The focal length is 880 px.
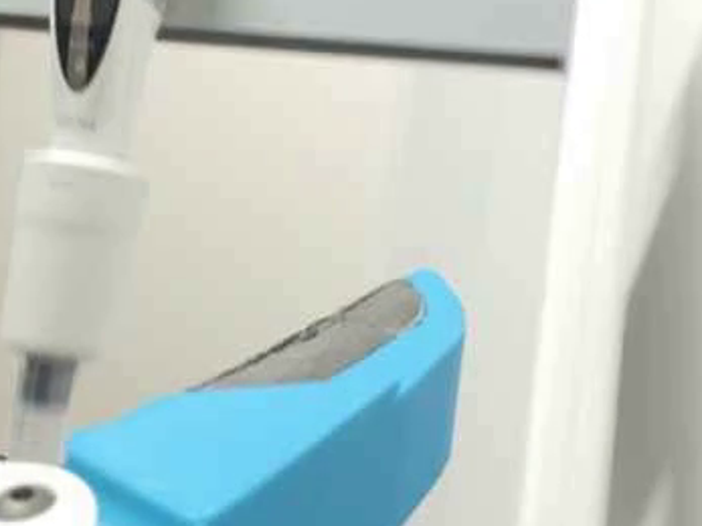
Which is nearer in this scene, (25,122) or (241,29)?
(241,29)

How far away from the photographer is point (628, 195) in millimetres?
240

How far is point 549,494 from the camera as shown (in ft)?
0.774

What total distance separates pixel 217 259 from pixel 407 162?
0.637m

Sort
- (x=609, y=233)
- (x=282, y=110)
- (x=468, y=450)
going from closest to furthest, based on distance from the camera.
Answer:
(x=609, y=233), (x=468, y=450), (x=282, y=110)

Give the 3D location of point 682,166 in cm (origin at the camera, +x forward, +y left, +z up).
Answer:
(29.2, -10.7, 3.2)

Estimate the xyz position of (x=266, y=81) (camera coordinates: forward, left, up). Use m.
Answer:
(1.094, 0.107, 0.230)

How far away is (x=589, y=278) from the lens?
0.781 ft

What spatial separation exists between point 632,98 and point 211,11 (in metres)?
0.130

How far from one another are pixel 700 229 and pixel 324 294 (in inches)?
32.83

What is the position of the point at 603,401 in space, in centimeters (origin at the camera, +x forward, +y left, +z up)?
(23.6, -6.5, -3.5)

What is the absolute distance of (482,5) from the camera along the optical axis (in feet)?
0.844

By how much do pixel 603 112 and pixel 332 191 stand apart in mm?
855

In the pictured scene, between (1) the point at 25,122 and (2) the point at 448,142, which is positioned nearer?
(2) the point at 448,142

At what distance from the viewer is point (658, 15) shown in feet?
1.008

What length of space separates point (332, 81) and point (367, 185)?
13.6 cm

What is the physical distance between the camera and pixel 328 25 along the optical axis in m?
0.266

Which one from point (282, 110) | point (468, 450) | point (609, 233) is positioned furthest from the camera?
point (282, 110)

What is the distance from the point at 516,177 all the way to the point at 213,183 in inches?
30.68

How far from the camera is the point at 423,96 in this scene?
0.516 meters

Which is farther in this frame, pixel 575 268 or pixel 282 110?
pixel 282 110

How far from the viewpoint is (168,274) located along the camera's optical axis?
1.144 metres

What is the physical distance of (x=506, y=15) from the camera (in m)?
0.256
